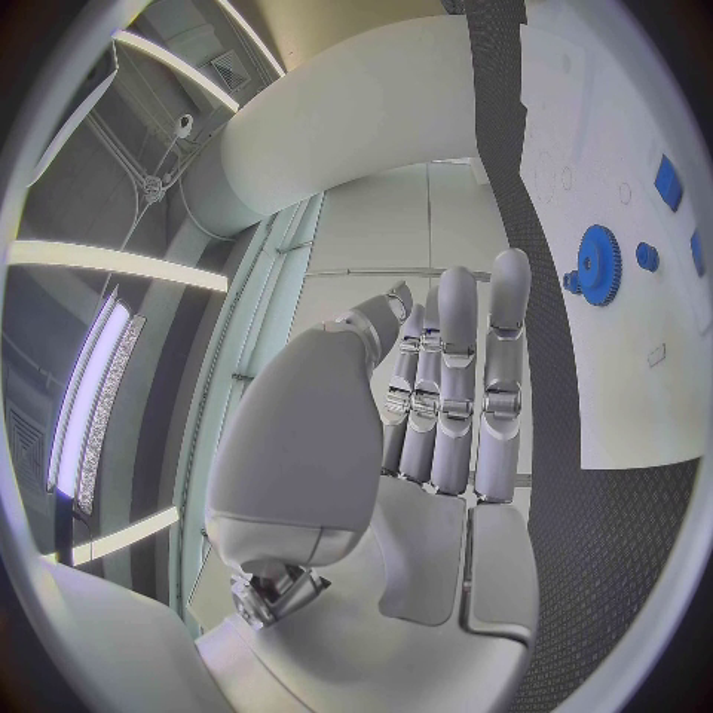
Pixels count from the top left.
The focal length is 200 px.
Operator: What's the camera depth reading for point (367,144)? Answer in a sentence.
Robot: It's about 0.82 m away.
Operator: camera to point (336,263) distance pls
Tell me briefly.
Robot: Depth: 1.29 m.
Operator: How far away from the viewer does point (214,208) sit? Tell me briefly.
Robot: Close to 1.35 m.
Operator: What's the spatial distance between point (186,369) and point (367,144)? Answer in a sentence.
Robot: My estimate is 2.15 m.
